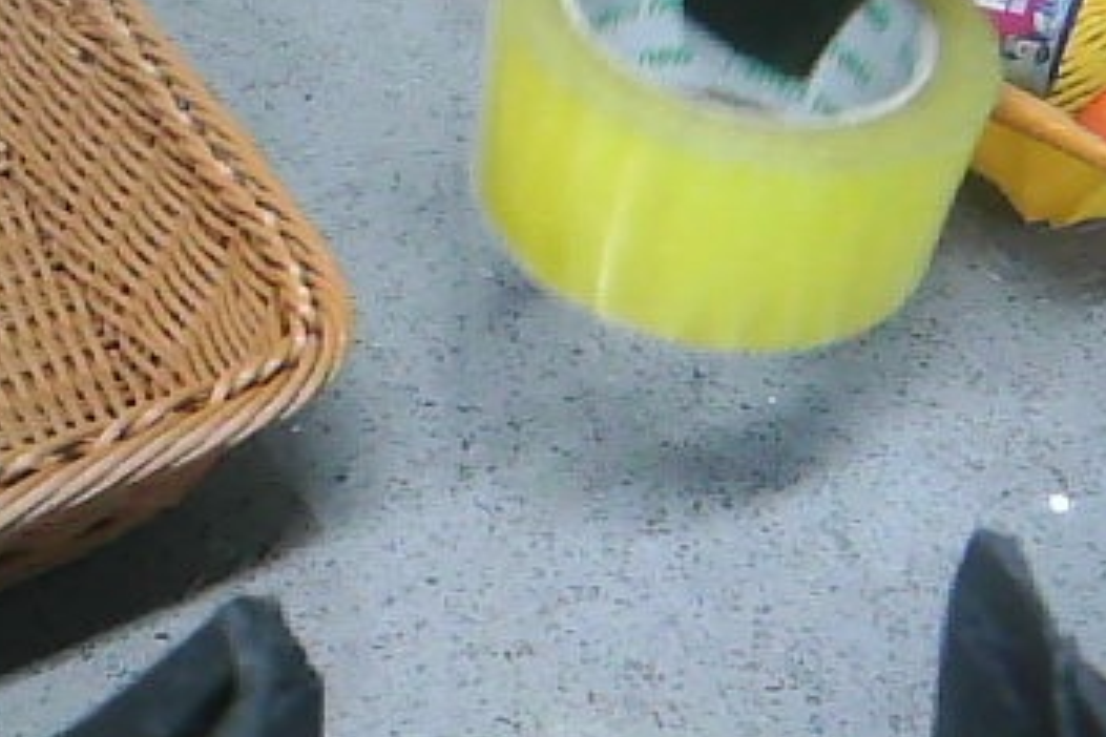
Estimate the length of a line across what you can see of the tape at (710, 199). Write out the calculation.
Real size ≈ 10.2 cm
Edge pixels: (489, 43), (947, 205)
Apparent size = √((947 − 489)² + (205 − 43)²) = 486 px
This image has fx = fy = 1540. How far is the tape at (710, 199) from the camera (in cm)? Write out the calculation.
Depth = focal length × real size ÷ apparent size = 1540 × 10.2 ÷ 486 = 32.3 cm
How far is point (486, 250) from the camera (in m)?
0.45
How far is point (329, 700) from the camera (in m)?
0.34
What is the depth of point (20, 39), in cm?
43.6
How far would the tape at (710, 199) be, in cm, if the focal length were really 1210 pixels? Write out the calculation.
Depth = focal length × real size ÷ apparent size = 1210 × 10.2 ÷ 486 = 25.4 cm
